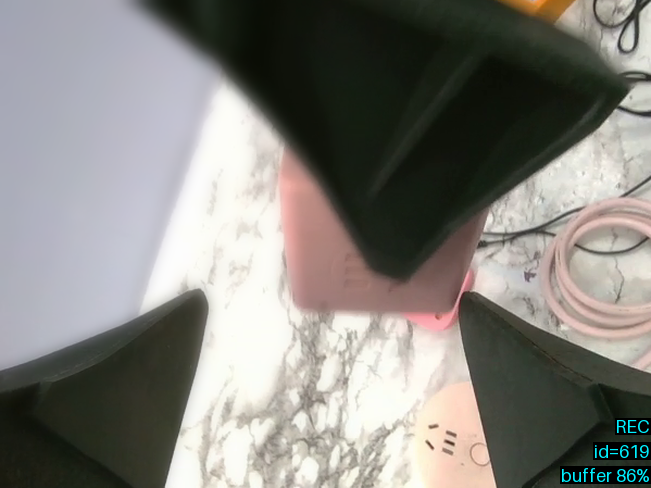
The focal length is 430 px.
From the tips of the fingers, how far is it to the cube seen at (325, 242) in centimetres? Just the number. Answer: 2.7
